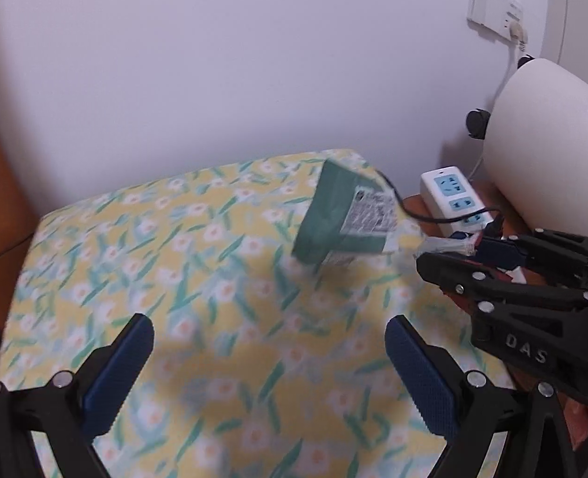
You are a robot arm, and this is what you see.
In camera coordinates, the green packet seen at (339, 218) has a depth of 0.166 metres.
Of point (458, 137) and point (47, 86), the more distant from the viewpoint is point (458, 137).
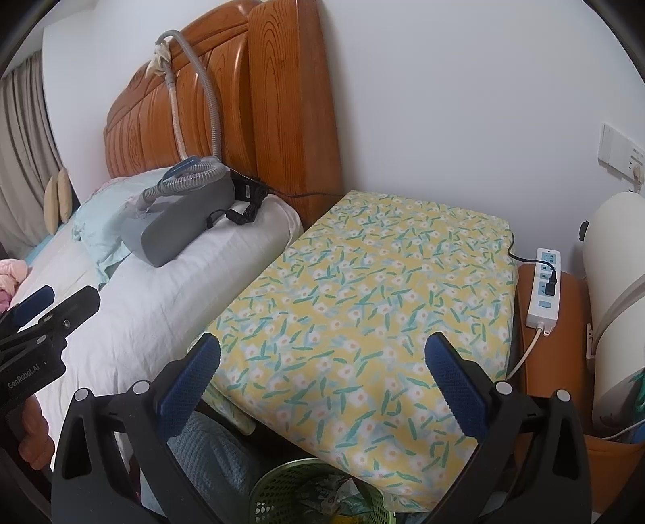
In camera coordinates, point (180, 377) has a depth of 0.070 metres.
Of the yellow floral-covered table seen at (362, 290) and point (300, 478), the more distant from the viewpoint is point (300, 478).
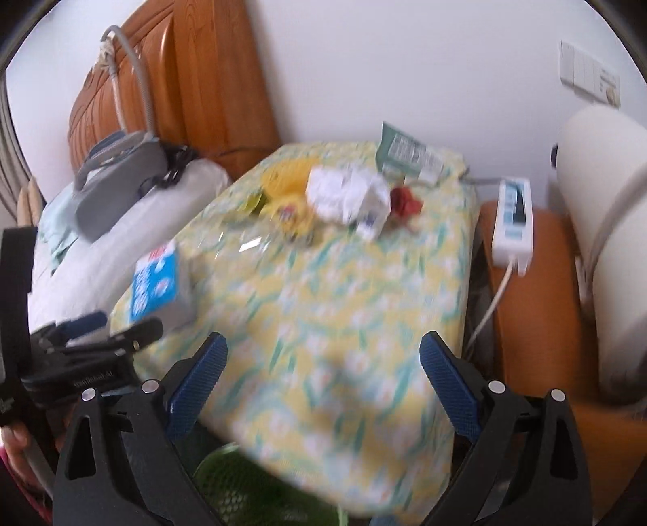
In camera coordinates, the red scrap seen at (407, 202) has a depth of 0.261 metres.
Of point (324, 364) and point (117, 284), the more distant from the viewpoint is point (117, 284).
